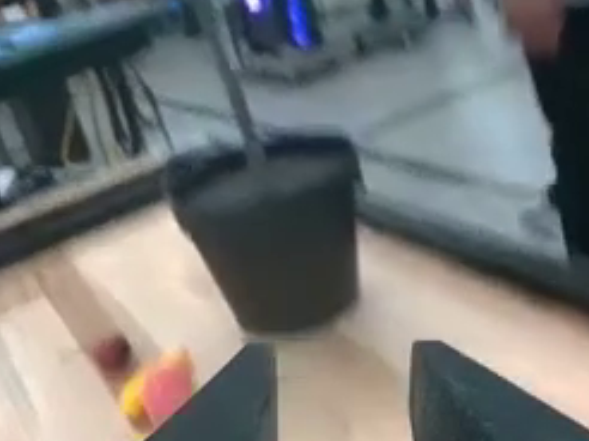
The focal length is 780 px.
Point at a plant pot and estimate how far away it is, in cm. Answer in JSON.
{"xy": [264, 219], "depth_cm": 43.7}
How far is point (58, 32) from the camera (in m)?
1.16
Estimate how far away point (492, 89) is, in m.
3.66
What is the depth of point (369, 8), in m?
4.78
